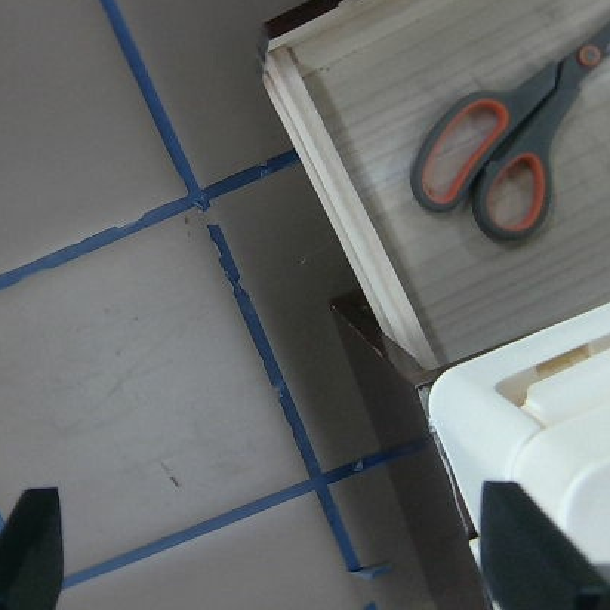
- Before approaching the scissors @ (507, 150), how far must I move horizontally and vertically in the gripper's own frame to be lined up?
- 154 mm right, then 92 mm up
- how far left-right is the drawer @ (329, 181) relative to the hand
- 52 mm right
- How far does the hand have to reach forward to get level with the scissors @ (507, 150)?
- 247 mm
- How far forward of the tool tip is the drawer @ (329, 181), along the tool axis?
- 238 mm
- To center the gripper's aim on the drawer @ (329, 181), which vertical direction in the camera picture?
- Up
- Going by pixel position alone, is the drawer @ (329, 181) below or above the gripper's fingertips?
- Above
